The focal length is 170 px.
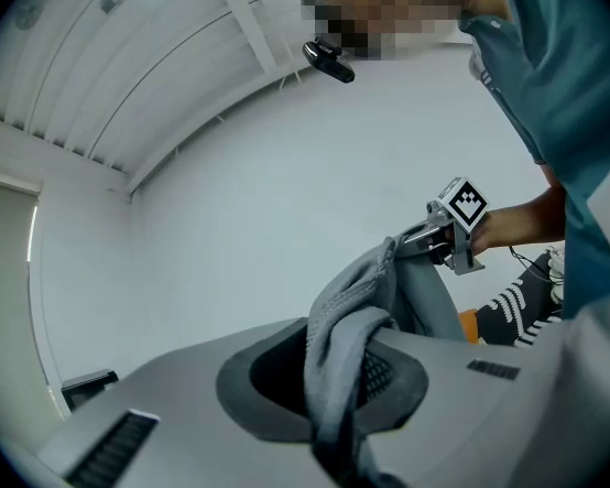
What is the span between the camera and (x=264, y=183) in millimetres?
1003

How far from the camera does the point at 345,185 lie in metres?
0.898

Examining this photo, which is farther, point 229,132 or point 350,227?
point 229,132

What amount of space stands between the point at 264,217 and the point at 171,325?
4.358ft

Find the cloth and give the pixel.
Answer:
(337, 350)

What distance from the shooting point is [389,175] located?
2.759ft

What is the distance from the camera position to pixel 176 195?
1.169m

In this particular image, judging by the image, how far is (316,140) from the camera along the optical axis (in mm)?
933

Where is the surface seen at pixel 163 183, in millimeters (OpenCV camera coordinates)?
(-1312, -534, 1217)

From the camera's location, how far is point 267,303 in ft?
3.248

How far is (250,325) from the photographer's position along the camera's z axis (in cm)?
100.9

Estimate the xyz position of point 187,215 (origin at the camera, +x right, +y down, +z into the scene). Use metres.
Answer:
(-0.913, -0.210, 1.137)

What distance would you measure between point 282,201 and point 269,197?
92mm

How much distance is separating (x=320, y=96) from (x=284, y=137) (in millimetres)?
418

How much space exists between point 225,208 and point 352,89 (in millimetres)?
1238

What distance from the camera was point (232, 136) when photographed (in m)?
1.065
